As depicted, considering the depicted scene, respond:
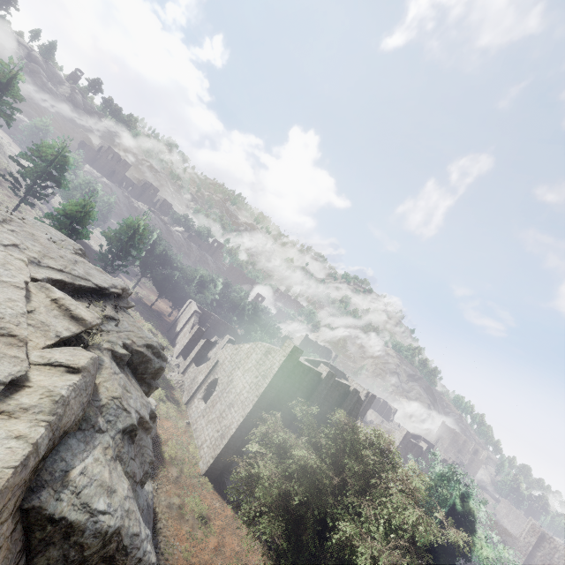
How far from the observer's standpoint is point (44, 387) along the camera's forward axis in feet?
15.3

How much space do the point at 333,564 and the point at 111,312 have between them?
1546 centimetres

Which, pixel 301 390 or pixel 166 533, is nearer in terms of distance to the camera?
pixel 166 533

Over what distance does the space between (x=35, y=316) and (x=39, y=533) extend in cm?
430

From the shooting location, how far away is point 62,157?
108ft

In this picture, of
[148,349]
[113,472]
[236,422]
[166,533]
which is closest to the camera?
[113,472]

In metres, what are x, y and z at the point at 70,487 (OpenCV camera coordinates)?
(-3.23, 3.12, 4.29)

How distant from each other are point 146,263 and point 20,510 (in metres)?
54.7

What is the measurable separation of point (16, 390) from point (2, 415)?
0.51 meters

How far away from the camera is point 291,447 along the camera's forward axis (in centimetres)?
1307

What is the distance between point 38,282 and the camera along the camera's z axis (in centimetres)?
759

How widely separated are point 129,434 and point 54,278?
17.8 feet

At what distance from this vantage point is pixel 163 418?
25594mm

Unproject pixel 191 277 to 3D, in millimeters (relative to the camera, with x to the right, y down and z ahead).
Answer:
(-19113, -1016, 59094)

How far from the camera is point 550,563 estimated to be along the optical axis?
1654 inches

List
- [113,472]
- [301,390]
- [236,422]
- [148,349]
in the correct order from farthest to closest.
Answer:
[301,390]
[236,422]
[148,349]
[113,472]

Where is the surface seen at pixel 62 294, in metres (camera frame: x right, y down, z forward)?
(-5.94, 0.32, 7.62)

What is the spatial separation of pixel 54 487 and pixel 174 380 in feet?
105

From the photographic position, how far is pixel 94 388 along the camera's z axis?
21.9ft

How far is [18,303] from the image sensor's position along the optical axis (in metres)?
5.62

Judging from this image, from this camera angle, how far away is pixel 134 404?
7672mm

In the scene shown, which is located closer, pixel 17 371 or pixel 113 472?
pixel 17 371

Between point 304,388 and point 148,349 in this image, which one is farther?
point 304,388
